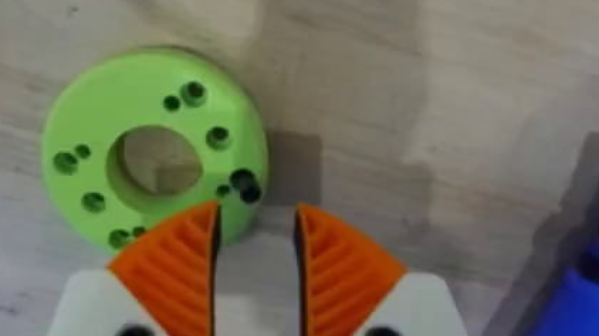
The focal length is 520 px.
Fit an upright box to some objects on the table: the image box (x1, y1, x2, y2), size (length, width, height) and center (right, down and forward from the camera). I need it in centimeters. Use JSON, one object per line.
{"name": "green round disc", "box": [41, 48, 268, 251], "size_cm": [8.7, 7.7, 2.1], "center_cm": [-5.7, -0.8, 20.6]}

